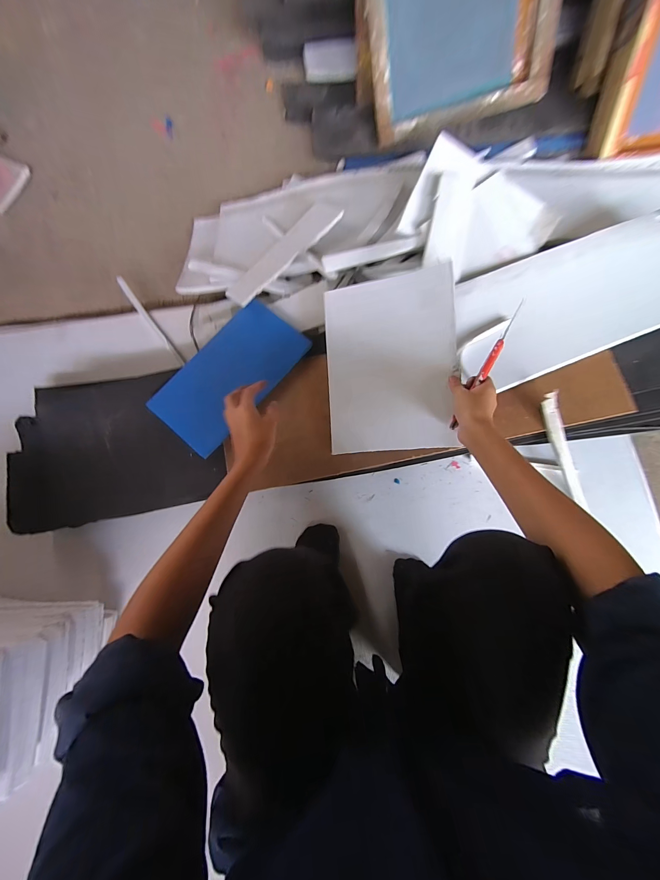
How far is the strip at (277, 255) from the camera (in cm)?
63.6
